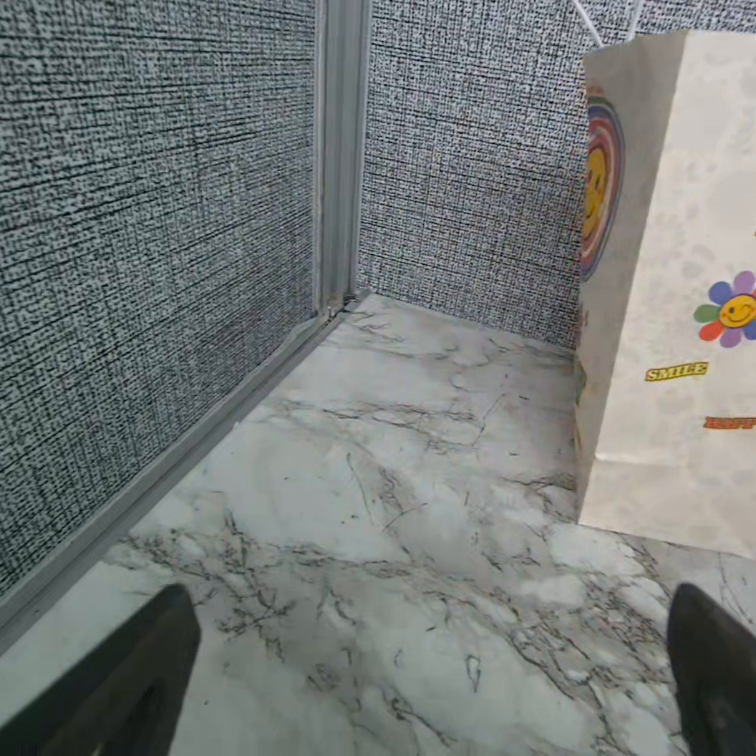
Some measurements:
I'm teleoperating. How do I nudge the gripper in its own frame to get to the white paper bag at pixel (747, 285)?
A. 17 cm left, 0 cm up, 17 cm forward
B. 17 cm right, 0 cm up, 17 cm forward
B. 17 cm right, 0 cm up, 17 cm forward
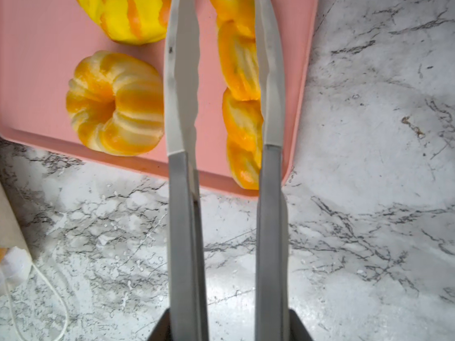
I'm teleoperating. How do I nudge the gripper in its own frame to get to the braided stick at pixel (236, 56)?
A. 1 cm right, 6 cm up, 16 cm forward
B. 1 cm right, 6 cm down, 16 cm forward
A. 1 cm right, 6 cm up, 16 cm forward
